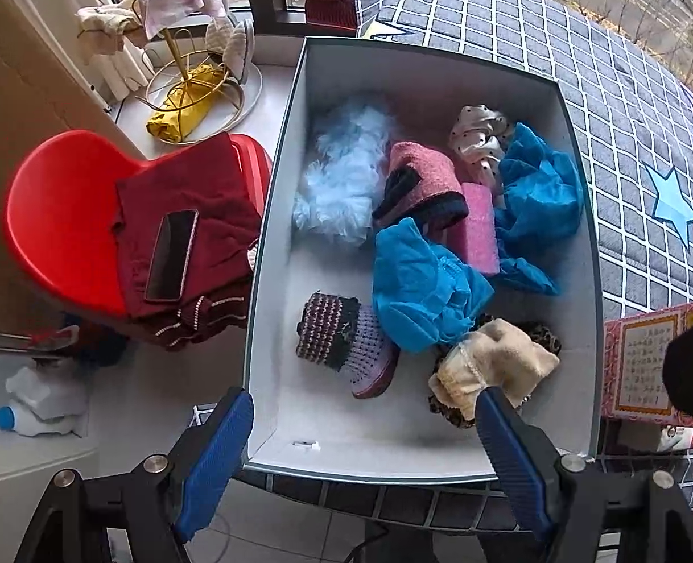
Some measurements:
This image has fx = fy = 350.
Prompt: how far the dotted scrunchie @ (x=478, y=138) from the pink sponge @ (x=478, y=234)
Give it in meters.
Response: 0.08 meters

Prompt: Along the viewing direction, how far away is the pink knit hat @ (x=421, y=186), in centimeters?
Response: 21 centimeters

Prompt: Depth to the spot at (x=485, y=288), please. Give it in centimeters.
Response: 22 centimeters

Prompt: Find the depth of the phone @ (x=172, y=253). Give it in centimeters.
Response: 52 centimeters

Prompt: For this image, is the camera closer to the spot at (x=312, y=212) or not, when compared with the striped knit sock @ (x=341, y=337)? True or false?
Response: False

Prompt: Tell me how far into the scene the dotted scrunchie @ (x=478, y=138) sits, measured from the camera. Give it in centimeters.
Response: 24 centimeters

